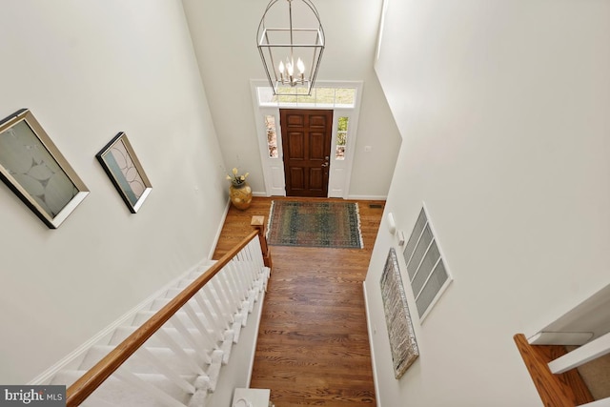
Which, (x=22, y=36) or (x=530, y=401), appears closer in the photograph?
(x=530, y=401)

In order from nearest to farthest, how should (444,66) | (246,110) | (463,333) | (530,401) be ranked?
1. (530,401)
2. (463,333)
3. (444,66)
4. (246,110)

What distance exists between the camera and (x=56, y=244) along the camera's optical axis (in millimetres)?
1620

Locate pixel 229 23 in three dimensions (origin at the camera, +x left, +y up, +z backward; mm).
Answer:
(869, 2065, -3156)

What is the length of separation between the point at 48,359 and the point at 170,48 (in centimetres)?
279

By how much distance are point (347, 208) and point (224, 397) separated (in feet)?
11.4

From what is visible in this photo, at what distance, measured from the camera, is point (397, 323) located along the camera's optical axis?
6.88 feet

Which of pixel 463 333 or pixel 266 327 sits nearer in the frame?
pixel 463 333

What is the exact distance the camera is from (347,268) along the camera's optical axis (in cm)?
390

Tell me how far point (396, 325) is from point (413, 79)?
1.89 meters

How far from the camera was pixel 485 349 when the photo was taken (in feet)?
3.58

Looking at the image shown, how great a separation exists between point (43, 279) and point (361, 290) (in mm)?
3113

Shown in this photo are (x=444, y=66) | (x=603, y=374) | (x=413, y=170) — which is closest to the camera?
(x=603, y=374)

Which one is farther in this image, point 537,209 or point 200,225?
point 200,225

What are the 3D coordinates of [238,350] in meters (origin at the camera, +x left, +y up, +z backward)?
(0.56, -1.25, -2.35)

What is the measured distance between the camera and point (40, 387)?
1034mm

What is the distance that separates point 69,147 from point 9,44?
1.81 ft

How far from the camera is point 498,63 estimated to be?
1.11 meters

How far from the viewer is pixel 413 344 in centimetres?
178

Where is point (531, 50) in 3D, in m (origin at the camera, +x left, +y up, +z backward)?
(-0.77, 0.52, -0.94)

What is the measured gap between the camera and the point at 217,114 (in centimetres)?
402

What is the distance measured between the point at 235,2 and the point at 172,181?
207 cm

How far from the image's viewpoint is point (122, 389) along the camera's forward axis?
4.91 feet
